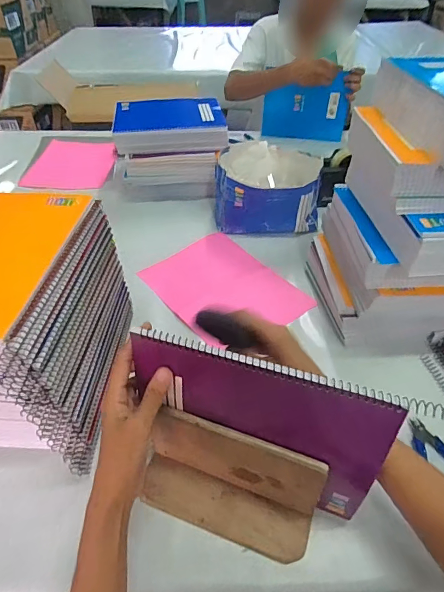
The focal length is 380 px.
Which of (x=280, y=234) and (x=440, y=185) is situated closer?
(x=440, y=185)

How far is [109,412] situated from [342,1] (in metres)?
1.235

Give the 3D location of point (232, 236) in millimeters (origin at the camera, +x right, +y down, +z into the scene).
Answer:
(22, -126, 818)

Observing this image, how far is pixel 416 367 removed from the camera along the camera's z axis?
22.78 inches

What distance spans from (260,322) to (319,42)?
1.091 meters

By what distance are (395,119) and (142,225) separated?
577 mm

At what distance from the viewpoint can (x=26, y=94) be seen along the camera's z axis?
160.7cm

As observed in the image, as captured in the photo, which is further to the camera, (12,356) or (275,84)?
(275,84)

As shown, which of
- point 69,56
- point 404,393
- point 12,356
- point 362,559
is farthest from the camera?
point 69,56

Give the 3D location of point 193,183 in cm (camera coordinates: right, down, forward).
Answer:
(-6.6, -26.0, 88.5)

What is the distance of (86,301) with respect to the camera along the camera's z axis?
0.469 metres

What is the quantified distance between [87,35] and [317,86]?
1744 millimetres

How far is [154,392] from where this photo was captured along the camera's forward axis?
368 millimetres

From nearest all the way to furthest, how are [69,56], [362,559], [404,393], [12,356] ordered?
[12,356] < [362,559] < [404,393] < [69,56]

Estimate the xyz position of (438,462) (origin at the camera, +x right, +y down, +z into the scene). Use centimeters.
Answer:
(26.9, 20.6, 47.7)

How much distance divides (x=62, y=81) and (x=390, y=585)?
138.0cm

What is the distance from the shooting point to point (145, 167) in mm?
855

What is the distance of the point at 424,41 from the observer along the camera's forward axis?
187.0cm

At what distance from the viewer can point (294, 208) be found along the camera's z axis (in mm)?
750

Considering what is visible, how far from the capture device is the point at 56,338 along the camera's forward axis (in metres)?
0.403

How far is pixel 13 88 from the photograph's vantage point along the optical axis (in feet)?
5.181

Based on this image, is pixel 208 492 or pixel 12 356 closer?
pixel 12 356

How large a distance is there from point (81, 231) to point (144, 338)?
18.3cm
